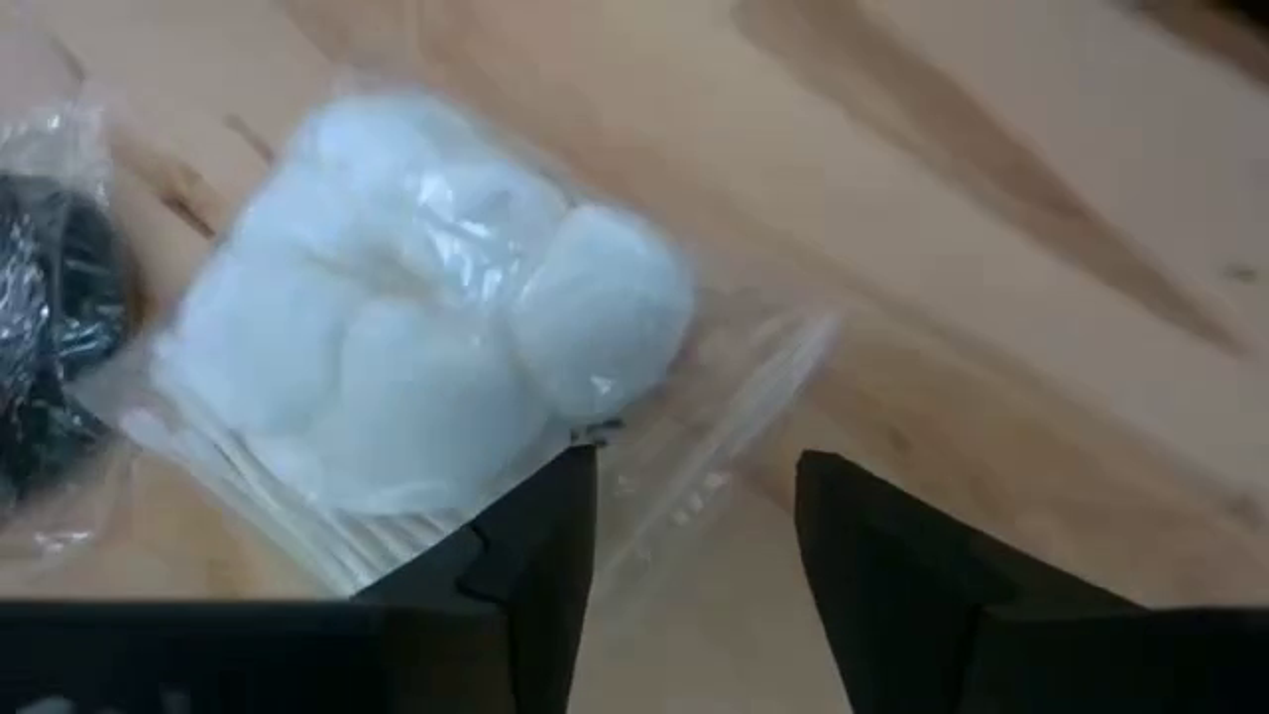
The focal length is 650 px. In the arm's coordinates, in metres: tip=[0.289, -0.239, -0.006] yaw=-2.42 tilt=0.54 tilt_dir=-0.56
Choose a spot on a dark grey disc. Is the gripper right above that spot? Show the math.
Dark grey disc: pixel (42, 326)
Spot straight below the gripper: (700, 469)
Offset right in the image ≈ -0.135 m
Offset up in the image ≈ 0.028 m
Image right, in the arm's axes = (cos(yaw), sin(yaw)) = (cos(-2.42), sin(-2.42)) = (-0.751, -0.661)
Image up, in the arm's axes = (-sin(yaw), cos(yaw)) = (0.661, -0.751)
Move = offset right * image right + offset up * image up = -0.135 * (-0.751, -0.661) + 0.028 * (0.661, -0.751) = (0.120, 0.068) m
Goal = tip + move = (0.289, -0.239) + (0.120, 0.068) = (0.409, -0.171) m
Distance to move = sqrt(0.120^2 + 0.068^2) = 0.138 m
Lined up (within 0.02 m)? 0.138 >= 0.02, so no
